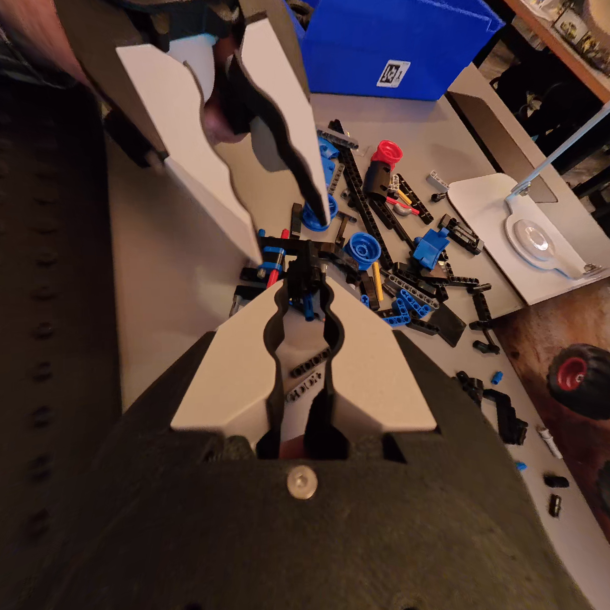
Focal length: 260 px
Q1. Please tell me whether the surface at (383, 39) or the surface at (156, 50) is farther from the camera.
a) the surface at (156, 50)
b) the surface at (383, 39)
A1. b

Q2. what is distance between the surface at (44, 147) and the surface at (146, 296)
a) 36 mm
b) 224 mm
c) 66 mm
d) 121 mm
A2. d

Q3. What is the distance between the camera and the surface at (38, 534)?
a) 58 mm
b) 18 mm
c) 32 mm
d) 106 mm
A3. d

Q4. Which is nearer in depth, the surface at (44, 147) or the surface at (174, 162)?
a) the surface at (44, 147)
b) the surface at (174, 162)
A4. b

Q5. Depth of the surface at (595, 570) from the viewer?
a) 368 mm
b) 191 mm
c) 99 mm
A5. b

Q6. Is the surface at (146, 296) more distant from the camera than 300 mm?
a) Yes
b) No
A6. b

